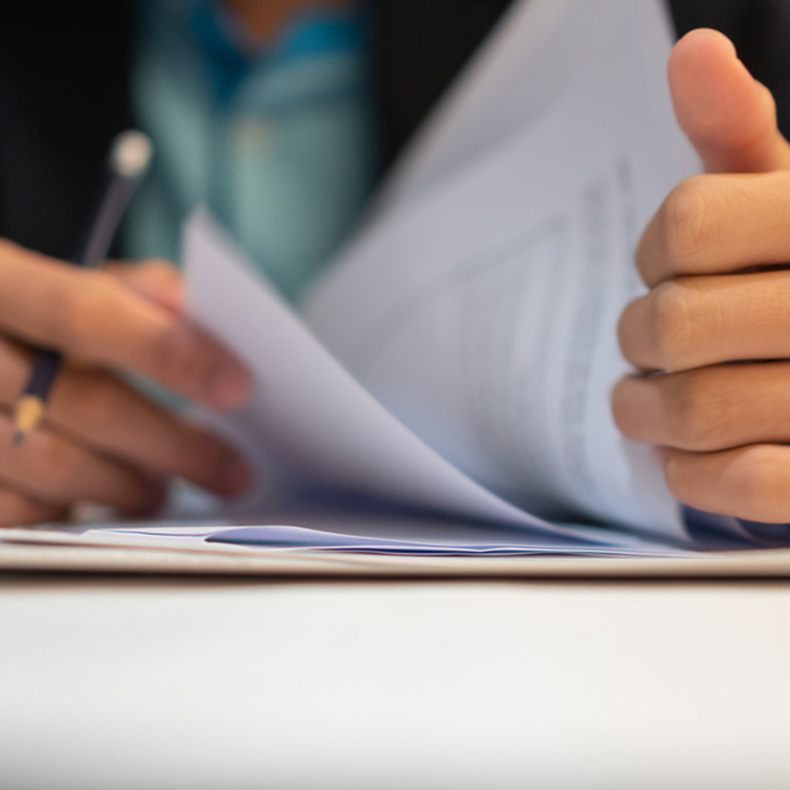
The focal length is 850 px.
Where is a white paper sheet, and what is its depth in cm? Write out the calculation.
Location: (319, 398)
Edge pixels: (184, 258), (572, 535)
Span in the image = sqrt((572 - 184)**2 + (535 - 258)**2) = 477 px
Physical span ~ 11.0 cm
Depth = focal length * physical span / span in the image = 850 * 11.0 / 477 = 19.6 cm
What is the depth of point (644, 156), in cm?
17.8
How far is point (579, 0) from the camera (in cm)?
19.7
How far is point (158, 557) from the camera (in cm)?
15.3
